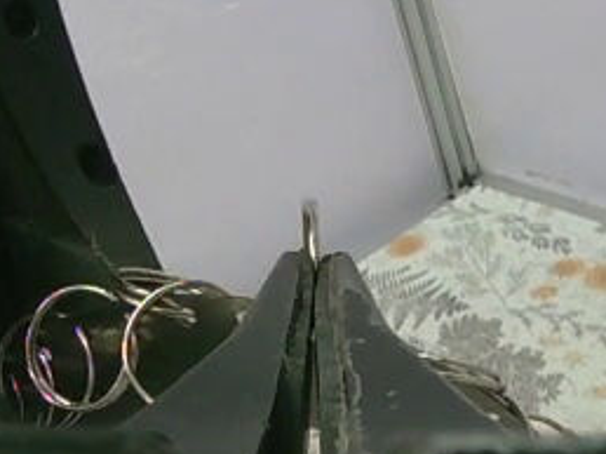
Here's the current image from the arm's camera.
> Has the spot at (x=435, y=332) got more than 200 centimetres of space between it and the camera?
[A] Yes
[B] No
B
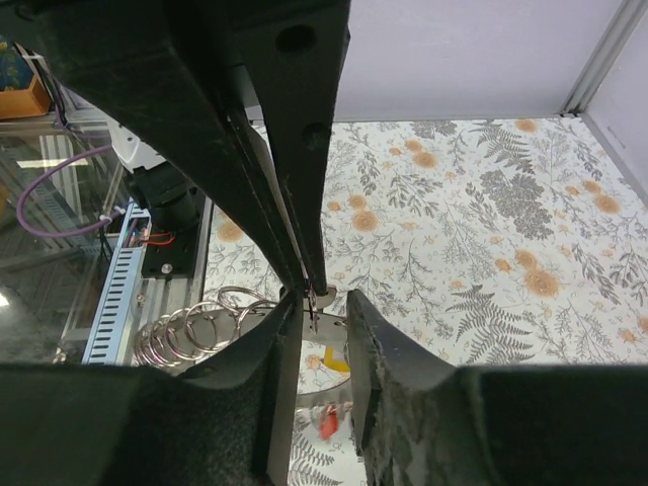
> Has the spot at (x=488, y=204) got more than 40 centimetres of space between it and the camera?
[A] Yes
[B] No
A
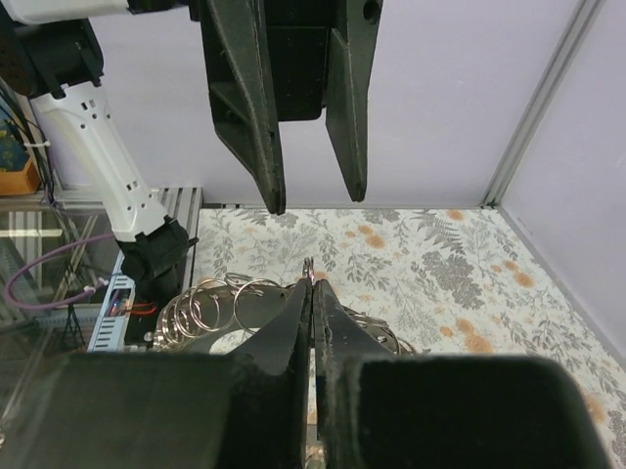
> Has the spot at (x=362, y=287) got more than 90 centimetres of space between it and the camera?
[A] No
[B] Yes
A
